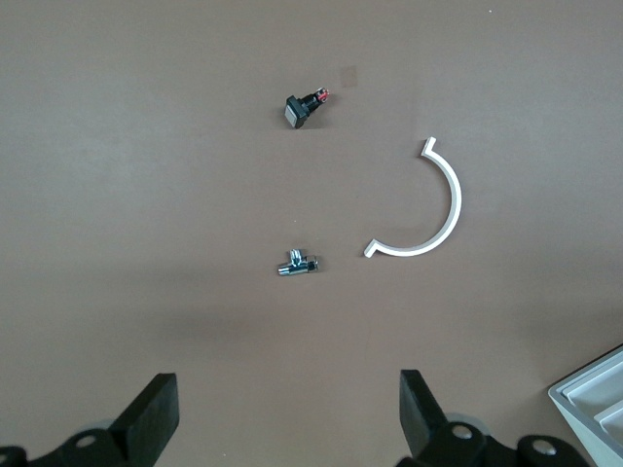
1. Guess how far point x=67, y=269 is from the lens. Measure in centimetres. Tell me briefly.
Depth: 59.3 centimetres.
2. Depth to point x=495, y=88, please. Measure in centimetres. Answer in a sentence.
That's 53.3 centimetres.
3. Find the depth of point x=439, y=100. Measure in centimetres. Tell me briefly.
Around 53.8 centimetres.
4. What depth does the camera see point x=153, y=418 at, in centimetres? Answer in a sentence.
Point x=153, y=418 sits about 12.8 centimetres away.
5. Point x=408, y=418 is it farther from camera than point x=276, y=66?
no
